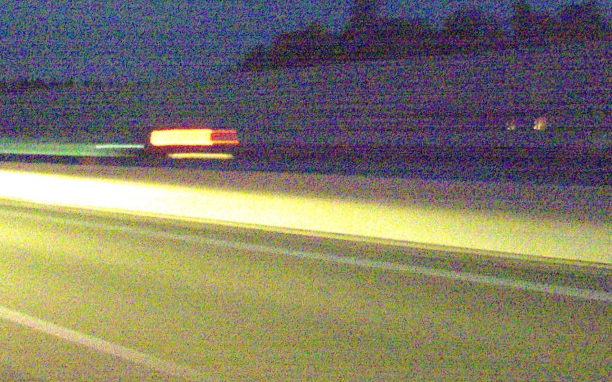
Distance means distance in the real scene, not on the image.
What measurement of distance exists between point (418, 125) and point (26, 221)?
69.9 feet

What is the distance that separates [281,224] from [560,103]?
64.9ft

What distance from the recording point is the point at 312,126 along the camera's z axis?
33771 mm

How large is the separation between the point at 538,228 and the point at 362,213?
2257mm

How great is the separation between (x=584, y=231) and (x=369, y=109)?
24.4m

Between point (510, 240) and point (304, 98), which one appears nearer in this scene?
point (510, 240)

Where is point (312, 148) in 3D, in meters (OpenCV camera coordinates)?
(0.25, -1.97, 32.07)

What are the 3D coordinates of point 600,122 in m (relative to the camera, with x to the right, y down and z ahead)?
(10.66, -2.50, 25.75)

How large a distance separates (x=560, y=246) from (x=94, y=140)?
41.0 meters

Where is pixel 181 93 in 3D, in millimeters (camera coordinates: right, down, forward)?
(-7350, -5579, 39404)

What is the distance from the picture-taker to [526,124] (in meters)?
27.3

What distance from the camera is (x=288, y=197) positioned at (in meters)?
9.95

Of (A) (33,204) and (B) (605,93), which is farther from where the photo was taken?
(B) (605,93)

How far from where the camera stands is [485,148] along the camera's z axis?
1064 inches

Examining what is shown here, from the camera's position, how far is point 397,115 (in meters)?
30.8

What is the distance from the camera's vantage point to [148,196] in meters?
11.8

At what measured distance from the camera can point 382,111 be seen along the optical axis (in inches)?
1231

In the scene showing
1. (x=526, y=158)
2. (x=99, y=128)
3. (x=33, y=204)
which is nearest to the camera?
(x=33, y=204)

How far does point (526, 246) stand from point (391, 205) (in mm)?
1761

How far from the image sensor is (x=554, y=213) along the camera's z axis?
7700 millimetres

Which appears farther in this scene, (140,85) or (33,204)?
(140,85)

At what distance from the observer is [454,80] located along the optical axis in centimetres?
2901

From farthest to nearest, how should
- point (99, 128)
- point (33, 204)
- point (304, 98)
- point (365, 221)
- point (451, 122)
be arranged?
1. point (99, 128)
2. point (304, 98)
3. point (451, 122)
4. point (33, 204)
5. point (365, 221)
